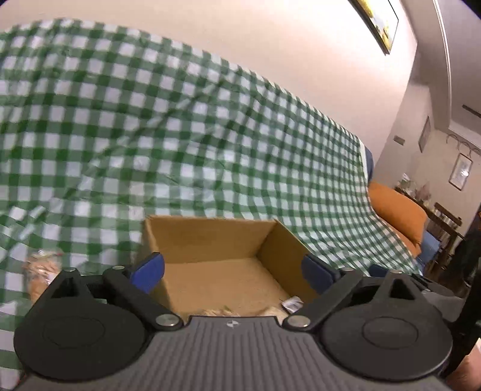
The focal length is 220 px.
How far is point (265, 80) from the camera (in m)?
0.647
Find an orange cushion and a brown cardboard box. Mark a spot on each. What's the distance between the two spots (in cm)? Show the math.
Orange cushion: pixel (393, 207), depth ≈ 109.4 cm
Brown cardboard box: pixel (239, 265), depth ≈ 45.5 cm
Gap across the image ≈ 94.5 cm
Depth gap = 109.4 - 45.5 = 63.9 cm
Distance = sqrt(gap across the image^2 + depth gap^2) = sqrt(94.5^2 + 63.9^2) = 114.1 cm
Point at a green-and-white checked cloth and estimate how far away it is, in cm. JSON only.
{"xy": [122, 125], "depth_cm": 44.5}
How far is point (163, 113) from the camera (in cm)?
49.3
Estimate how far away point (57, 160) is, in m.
0.366
